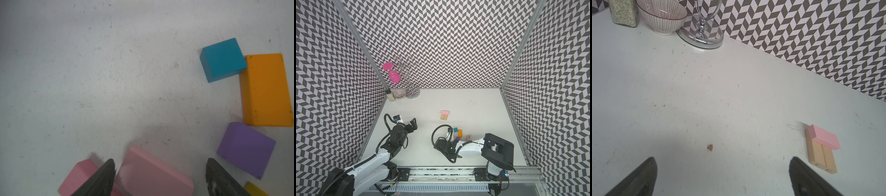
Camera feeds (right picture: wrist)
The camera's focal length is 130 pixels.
Query: In 3D, how far are the fingertips from the pink slab at (823, 138), in inches? Just the number.
Result: 11.5
